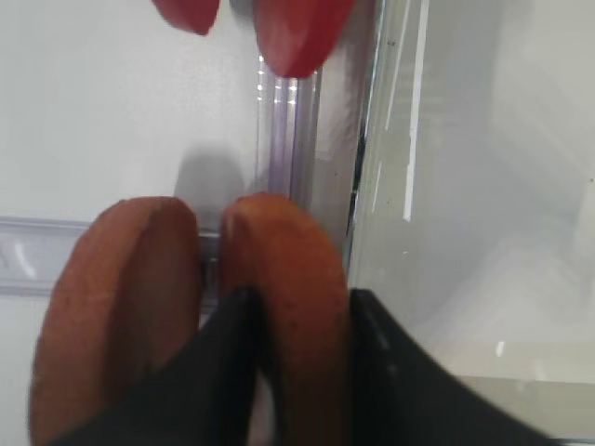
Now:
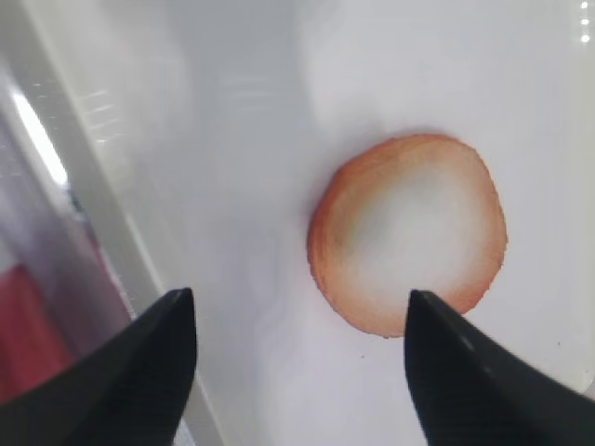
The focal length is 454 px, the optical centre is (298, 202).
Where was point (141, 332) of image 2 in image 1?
on the gripper
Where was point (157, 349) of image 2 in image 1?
on the gripper
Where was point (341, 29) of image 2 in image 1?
out of view
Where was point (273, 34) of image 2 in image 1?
out of view
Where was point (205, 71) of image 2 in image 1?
out of view
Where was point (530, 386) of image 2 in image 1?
on the gripper
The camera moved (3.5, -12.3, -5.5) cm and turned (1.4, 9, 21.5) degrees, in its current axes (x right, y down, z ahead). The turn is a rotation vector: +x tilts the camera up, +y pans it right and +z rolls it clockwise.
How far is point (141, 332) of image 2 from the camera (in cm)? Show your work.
In image 1: it moves with the camera, so can't triangulate
Depth by eye ≈ 9.3 cm
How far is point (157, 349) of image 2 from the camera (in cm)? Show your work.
In image 1: it moves with the camera, so can't triangulate
Depth by eye ≈ 9.1 cm
